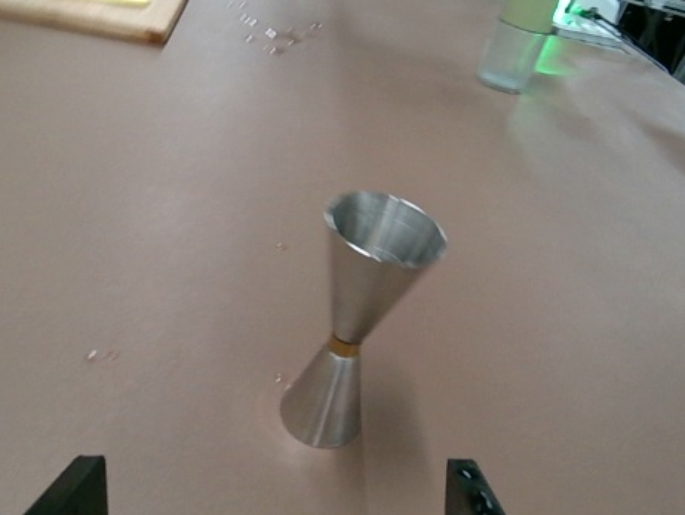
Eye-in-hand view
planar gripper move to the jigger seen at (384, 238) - 3.8cm right, 6.1cm up
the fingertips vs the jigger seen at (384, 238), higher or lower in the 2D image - lower
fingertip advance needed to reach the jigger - 7.3cm
